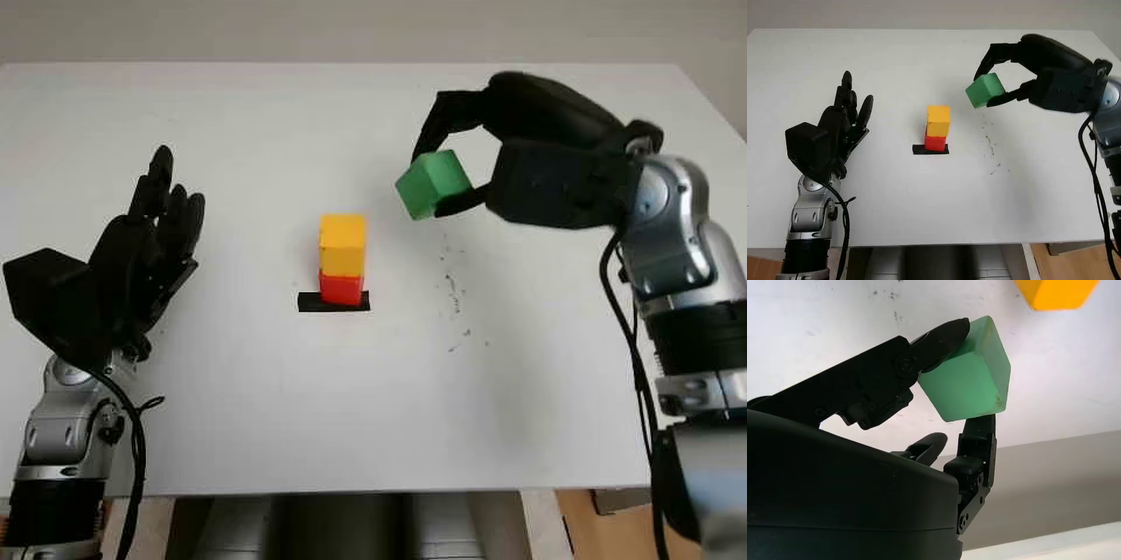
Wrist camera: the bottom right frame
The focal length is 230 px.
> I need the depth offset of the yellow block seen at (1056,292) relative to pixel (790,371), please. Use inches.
Depth difference is -6.2 inches.
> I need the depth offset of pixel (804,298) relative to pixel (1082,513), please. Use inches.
Depth difference is -19.7 inches.
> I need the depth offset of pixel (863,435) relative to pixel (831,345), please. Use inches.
Depth difference is 8.6 inches.
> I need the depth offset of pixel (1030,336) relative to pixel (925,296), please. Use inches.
Depth difference is 2.9 inches.
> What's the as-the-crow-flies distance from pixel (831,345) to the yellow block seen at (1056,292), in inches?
About 10.5 inches, straight-line.
